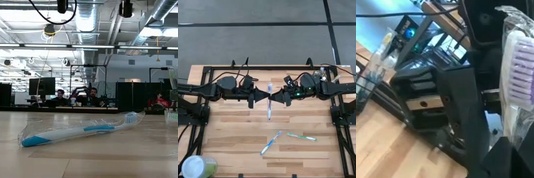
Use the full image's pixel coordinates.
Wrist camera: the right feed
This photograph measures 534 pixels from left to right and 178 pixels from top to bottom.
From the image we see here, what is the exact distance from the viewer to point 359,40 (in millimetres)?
2536

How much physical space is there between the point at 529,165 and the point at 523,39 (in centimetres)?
5.5

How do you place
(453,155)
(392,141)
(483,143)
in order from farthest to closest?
(453,155), (392,141), (483,143)

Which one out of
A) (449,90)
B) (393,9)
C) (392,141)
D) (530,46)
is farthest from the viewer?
(393,9)

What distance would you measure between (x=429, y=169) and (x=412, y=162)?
4.6 centimetres

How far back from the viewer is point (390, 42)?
1.785ft

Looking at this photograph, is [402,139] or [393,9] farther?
[393,9]

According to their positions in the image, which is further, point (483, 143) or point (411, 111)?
point (411, 111)

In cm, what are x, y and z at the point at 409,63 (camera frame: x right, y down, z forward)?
(-32.4, -24.1, 233.5)

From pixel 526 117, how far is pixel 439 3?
2025mm

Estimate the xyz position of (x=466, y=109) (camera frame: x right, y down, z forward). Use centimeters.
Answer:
(1.4, 1.3, 14.6)

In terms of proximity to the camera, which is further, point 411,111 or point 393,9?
point 393,9

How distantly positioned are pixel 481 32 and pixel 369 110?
1.584ft

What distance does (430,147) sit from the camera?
2.040 ft

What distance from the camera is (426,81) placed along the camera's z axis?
0.19 m

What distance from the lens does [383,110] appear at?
0.63 m

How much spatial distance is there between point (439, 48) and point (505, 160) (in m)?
2.94

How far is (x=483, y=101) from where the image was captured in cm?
17.5

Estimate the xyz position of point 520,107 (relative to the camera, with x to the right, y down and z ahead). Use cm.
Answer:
(3.3, 0.8, 9.5)

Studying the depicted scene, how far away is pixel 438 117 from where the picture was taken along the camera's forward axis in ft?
0.68

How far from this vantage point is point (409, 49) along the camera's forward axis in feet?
6.50

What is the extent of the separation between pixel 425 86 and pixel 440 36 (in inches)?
111.63

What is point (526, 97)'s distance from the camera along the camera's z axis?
0.09 meters
